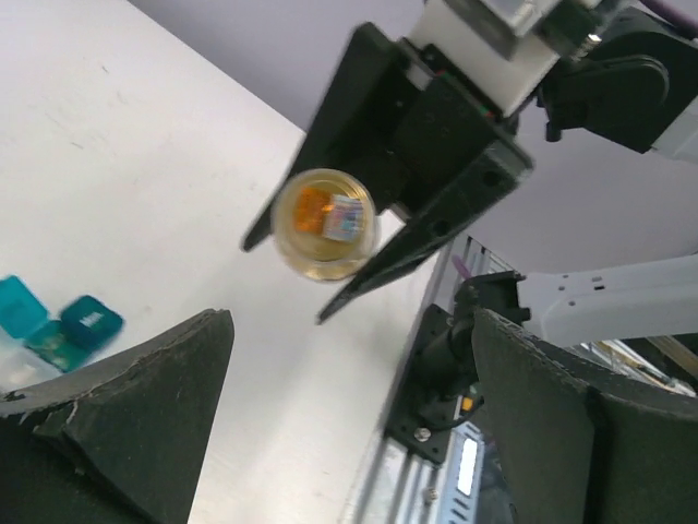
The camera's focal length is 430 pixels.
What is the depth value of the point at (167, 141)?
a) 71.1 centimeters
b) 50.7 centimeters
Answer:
b
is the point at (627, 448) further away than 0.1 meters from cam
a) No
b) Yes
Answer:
a
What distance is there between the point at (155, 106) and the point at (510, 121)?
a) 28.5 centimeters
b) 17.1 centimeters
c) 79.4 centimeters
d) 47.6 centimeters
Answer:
d
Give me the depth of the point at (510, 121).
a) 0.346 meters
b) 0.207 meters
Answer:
b
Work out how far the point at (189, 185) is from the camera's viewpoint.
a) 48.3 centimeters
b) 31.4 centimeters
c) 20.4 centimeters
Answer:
a
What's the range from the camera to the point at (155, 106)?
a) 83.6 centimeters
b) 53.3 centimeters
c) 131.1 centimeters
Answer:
b
